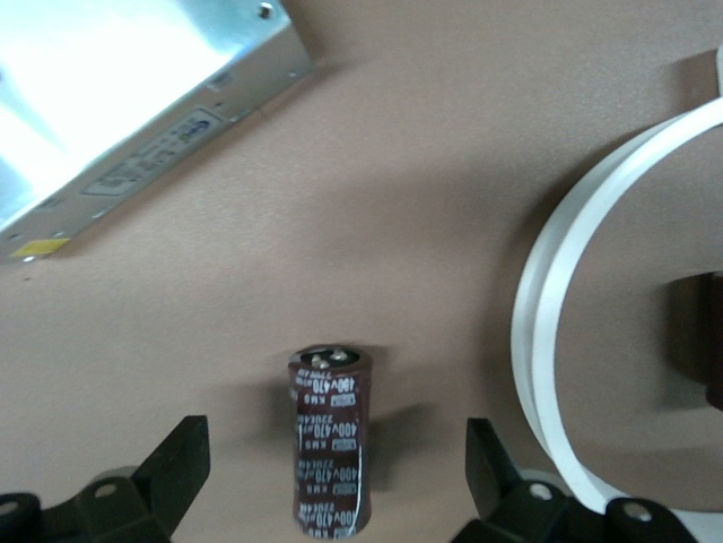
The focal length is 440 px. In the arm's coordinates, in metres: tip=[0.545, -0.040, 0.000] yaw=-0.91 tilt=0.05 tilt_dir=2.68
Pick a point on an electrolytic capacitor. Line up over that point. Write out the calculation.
Electrolytic capacitor: pixel (329, 441)
Where the gripper would land: (337, 442)
Gap right in the image ≈ -0.001 m
Gap up in the image ≈ 0.008 m
Image right, in the arm's axes = (cos(yaw), sin(yaw)) = (cos(-0.91), sin(-0.91)) = (0.614, -0.790)
Image up, in the arm's axes = (-sin(yaw), cos(yaw)) = (0.790, 0.614)
Move = gap right × image right + gap up × image up = -0.001 × (0.614, -0.790) + 0.008 × (0.790, 0.614) = (0.006, 0.006) m
New position = tip + move = (0.545, -0.040) + (0.006, 0.006) = (0.551, -0.034) m
Distance to move = √(0.006² + 0.006²) = 0.008 m
Lined up already (within 0.02 m)? 0.008 < 0.02, so yes
